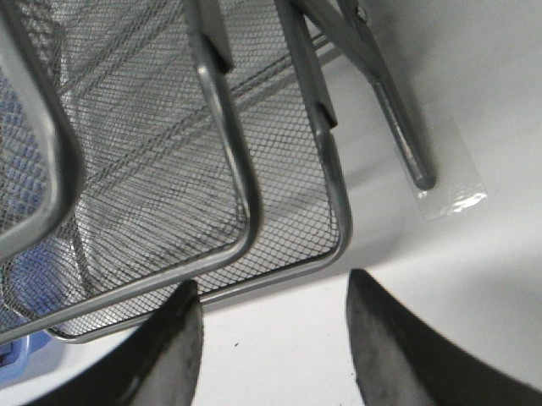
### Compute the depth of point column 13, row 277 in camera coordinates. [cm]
Around 29.0 cm.

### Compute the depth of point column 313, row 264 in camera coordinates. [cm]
Around 18.3 cm.

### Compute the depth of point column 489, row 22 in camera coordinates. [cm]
Around 19.4 cm.

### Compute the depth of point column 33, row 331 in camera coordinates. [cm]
Around 20.8 cm.

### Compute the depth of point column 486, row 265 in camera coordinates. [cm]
Around 18.6 cm.

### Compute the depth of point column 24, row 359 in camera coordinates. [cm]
Around 37.4 cm.

